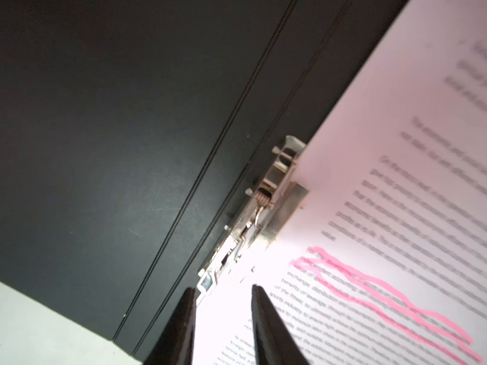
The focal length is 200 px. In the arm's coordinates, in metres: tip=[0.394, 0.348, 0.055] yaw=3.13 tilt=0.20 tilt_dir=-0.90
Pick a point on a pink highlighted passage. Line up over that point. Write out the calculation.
Pink highlighted passage: at (304, 264)
Going straight down, the gripper lands at: (227, 248)
Error right in the image ≈ 0.048 m
Error up in the image ≈ -0.007 m
Image right, in the arm's axes = (cos(yaw), sin(yaw)) = (cos(3.13), sin(3.13)) = (-1.000, 0.012)
Image up, in the arm's axes = (-sin(yaw), cos(yaw)) = (-0.012, -1.000)
Move = error right × image right + error up × image up = 0.048 × (-1.000, 0.012) + (-0.007) × (-0.012, -1.000) = (-0.048, 0.008) m
New position = tip + move = (0.394, 0.348) + (-0.048, 0.008) = (0.346, 0.356) m
Length of the move = √((-0.048)² + 0.008²) = 0.049 m
Lined up before the move (within 0.02 m)? 0.049 ≥ 0.02, so no
